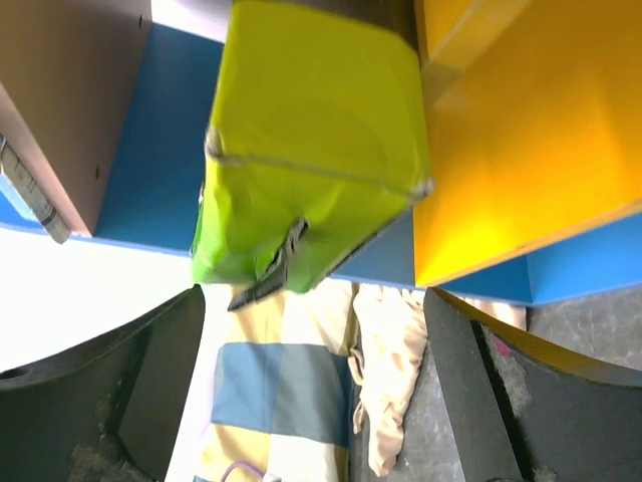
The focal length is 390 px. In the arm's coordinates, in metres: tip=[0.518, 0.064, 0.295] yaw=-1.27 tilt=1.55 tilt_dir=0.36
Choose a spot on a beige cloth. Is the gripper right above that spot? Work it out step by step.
Beige cloth: pixel (388, 313)
Going straight down, the gripper lands at: (314, 296)
Offset right in the image ≈ -0.304 m, ignoring height (the point only appears right of the landing spot because of the viewpoint)
Offset up in the image ≈ 0.176 m, ignoring height (the point only appears below the landing spot because of the viewpoint)
Image right, in the arm's axes = (cos(yaw), sin(yaw)) = (cos(-1.27), sin(-1.27)) = (0.296, -0.955)
Image up, in the arm's axes = (-sin(yaw), cos(yaw)) = (0.955, 0.296)
Move = offset right × image right + offset up × image up = -0.304 × (0.296, -0.955) + 0.176 × (0.955, 0.296) = (0.078, 0.342) m
Target = tip + move = (0.518, 0.064) + (0.078, 0.342) = (0.596, 0.406) m
Length of the move = √(0.078² + 0.342²) = 0.351 m
Lined up (within 0.02 m)? 0.351 ≥ 0.02, so no
